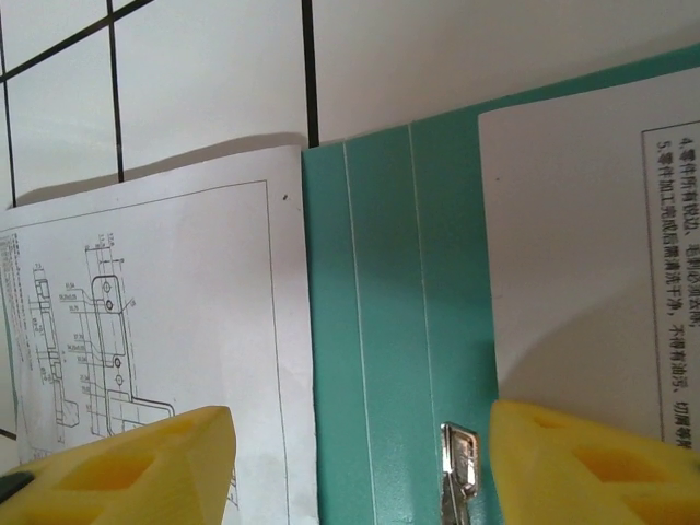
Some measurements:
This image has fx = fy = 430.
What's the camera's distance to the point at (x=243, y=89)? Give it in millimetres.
about 142 mm
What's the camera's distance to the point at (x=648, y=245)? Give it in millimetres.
about 85 mm
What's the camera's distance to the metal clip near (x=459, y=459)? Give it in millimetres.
about 99 mm
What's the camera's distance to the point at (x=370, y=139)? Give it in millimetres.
about 116 mm
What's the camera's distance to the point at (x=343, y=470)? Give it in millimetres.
about 128 mm
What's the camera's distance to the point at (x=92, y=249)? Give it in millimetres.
about 194 mm
